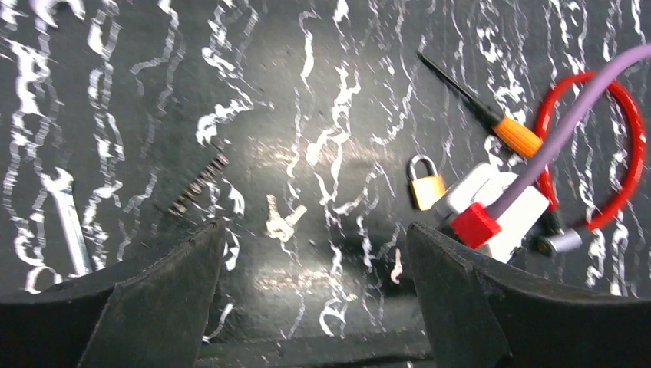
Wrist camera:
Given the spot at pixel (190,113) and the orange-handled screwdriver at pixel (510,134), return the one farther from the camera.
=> orange-handled screwdriver at pixel (510,134)
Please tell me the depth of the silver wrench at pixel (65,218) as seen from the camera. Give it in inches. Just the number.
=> 11.4
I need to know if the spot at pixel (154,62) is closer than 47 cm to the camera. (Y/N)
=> Y
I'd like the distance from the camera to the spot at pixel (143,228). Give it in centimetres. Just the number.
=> 30.2
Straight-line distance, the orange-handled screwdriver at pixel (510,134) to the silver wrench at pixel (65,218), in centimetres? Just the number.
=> 45.6
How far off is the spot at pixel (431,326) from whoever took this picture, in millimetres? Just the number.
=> 119
